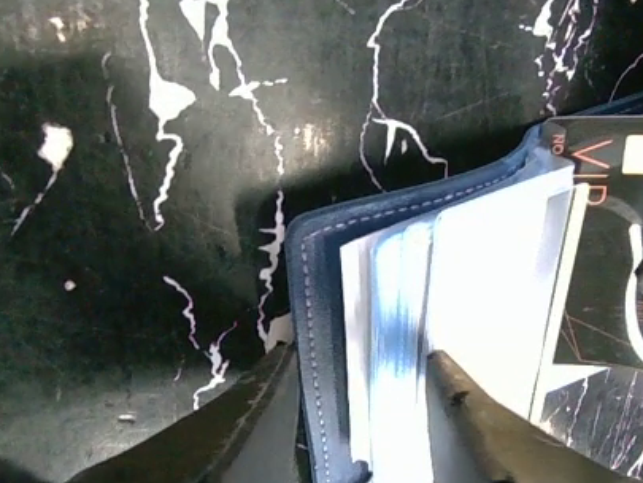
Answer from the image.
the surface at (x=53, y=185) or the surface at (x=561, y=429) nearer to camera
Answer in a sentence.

It's the surface at (x=53, y=185).

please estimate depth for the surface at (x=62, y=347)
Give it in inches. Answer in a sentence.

The camera is 4.8 inches from the surface at (x=62, y=347).

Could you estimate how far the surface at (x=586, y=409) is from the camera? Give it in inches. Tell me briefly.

Roughly 9.7 inches.

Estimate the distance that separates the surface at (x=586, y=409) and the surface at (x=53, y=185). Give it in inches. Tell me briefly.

Roughly 8.7 inches.

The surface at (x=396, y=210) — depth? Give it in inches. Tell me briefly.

Roughly 5.4 inches.

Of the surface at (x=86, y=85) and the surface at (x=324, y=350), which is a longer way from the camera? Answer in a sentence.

The surface at (x=324, y=350) is further away.

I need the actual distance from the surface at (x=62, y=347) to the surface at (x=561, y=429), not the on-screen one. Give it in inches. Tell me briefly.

approx 7.8 inches

